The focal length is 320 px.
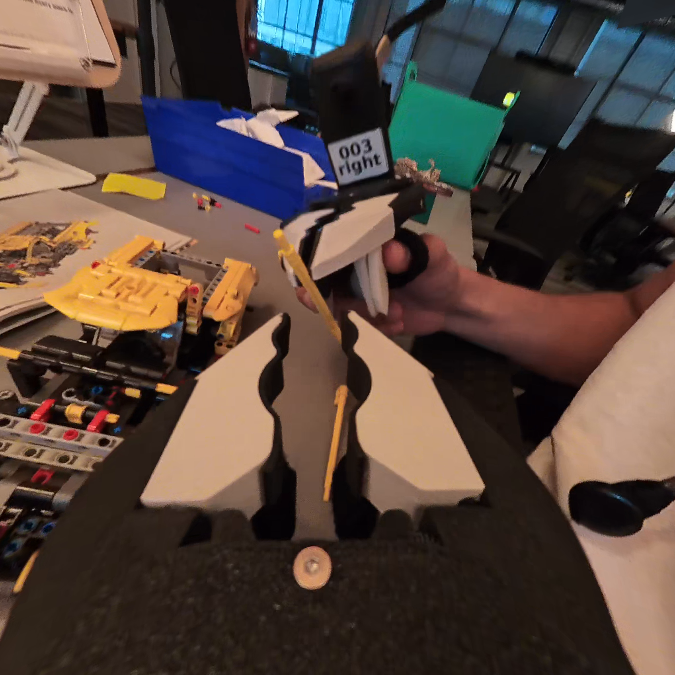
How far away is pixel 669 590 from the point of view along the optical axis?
175 mm

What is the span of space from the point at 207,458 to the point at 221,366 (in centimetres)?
3.4

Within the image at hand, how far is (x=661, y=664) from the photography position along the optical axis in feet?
0.537

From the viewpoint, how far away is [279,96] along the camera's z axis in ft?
15.388

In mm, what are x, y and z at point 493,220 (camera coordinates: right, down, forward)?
(848, -637, 1833)

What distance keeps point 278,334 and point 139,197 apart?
1.550ft

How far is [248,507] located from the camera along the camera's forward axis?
6.7 cm

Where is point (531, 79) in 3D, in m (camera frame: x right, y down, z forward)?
(2.889, -3.859, 5.109)

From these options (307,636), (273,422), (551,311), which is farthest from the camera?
(551,311)

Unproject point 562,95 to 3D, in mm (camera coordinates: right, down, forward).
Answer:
(3355, -3605, 5111)

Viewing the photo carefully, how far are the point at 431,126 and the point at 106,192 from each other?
3.870 ft

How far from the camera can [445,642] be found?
0.042 m

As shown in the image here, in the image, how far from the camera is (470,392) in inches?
11.38

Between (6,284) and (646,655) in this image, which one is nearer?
(646,655)

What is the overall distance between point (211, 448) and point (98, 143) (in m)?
0.756

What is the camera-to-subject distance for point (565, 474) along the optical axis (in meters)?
0.239

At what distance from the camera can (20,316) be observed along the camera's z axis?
224 mm

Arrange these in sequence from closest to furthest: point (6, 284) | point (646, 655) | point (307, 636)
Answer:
point (307, 636)
point (646, 655)
point (6, 284)

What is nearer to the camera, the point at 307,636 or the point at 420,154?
the point at 307,636

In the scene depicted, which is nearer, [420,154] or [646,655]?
[646,655]

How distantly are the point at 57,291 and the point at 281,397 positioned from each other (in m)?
0.154

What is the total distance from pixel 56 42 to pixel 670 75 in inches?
285.47

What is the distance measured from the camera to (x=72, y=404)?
16.6 cm
